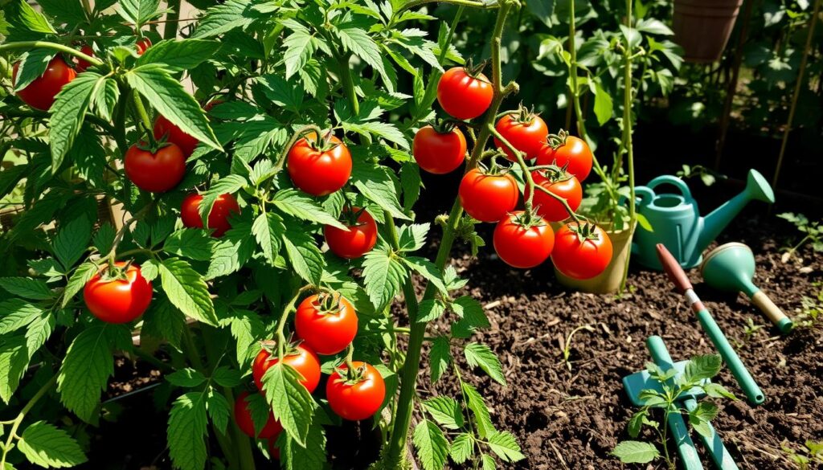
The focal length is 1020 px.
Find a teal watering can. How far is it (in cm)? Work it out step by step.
Location: (685, 219)
Edges: (632, 242), (769, 188)
Apparent size = sqrt((769 - 632)^2 + (242 - 188)^2) = 147 px
True size ≈ 26.5 cm
Distance from the camera = focal length * true size / apparent size = 1020 * 26.5 / 147 = 183.9 cm
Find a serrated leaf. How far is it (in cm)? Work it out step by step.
Location: (172, 102)
Edges: (133, 69), (221, 146)
Apparent size = sqrt((221 - 133)^2 + (146 - 69)^2) = 117 px
True size ≈ 10.5 cm
Distance from the camera = focal length * true size / apparent size = 1020 * 10.5 / 117 = 91.5 cm
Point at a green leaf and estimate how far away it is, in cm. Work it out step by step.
Location: (71, 113)
Edges: (52, 173), (89, 71)
Apparent size = sqrt((89 - 52)^2 + (173 - 71)^2) = 109 px
True size ≈ 9.5 cm
Distance from the camera = focal length * true size / apparent size = 1020 * 9.5 / 109 = 88.9 cm
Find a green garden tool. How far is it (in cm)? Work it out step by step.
Location: (711, 328)
Edges: (658, 243), (759, 403)
Apparent size = sqrt((759 - 658)^2 + (403 - 243)^2) = 189 px
True size ≈ 26.5 cm
Distance from the camera = focal length * true size / apparent size = 1020 * 26.5 / 189 = 143.0 cm
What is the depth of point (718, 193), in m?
2.142
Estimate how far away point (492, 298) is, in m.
1.811
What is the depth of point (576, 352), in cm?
163.4
